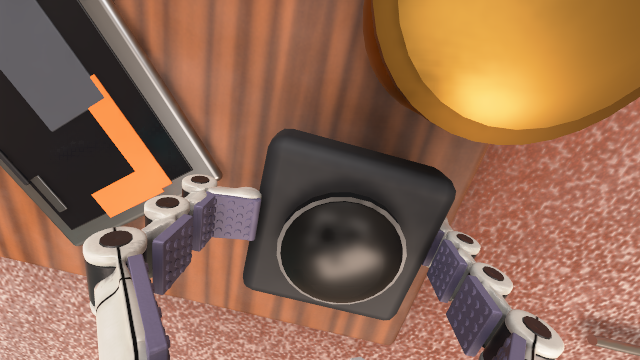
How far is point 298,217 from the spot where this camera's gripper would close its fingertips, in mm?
37

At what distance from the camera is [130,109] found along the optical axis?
0.160 m

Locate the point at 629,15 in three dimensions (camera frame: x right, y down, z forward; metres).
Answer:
(0.090, -0.048, 0.077)

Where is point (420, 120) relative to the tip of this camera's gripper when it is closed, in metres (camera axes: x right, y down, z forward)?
(0.053, -0.054, 0.011)

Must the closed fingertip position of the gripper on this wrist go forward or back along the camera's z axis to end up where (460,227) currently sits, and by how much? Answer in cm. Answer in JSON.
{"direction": "forward", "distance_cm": 5.1}

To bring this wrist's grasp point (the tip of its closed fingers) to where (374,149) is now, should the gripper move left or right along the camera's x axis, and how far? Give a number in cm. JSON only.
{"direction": "right", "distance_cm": 2.7}

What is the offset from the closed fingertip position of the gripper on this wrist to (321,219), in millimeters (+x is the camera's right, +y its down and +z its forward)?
(-7, -1, -37)

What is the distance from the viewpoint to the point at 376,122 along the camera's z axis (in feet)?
0.532

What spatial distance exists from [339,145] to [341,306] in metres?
0.087

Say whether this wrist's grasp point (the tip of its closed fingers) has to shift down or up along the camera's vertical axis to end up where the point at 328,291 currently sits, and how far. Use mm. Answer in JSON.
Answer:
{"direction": "down", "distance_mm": 33}

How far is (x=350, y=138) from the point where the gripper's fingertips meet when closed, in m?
0.049

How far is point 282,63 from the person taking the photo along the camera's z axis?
6.05 inches

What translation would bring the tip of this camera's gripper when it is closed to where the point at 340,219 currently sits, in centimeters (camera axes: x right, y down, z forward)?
(0.1, -0.1, -3.8)

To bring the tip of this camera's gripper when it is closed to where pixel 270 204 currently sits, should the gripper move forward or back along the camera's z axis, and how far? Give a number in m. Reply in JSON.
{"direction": "back", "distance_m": 0.026}

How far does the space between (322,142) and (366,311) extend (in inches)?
3.72

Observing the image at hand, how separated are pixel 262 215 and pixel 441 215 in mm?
83

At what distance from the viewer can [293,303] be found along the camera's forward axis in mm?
221

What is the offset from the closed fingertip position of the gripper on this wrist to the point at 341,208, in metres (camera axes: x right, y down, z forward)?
(0.001, -0.006, -0.037)

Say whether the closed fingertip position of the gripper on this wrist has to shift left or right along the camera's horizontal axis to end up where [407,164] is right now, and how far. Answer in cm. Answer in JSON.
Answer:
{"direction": "right", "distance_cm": 3.4}

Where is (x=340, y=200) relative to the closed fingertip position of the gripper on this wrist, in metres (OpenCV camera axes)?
(0.001, -0.009, -0.036)
